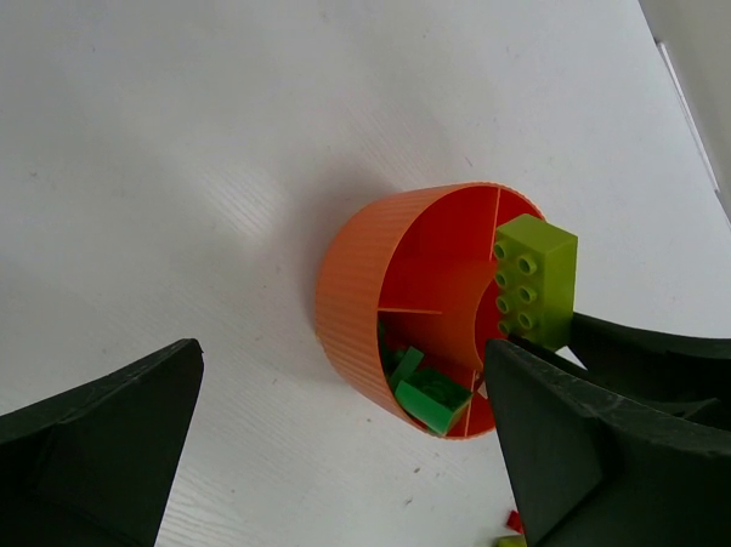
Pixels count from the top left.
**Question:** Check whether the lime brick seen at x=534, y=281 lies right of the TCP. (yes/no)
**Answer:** yes

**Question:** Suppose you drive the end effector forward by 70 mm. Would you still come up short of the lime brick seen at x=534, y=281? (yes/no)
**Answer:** no

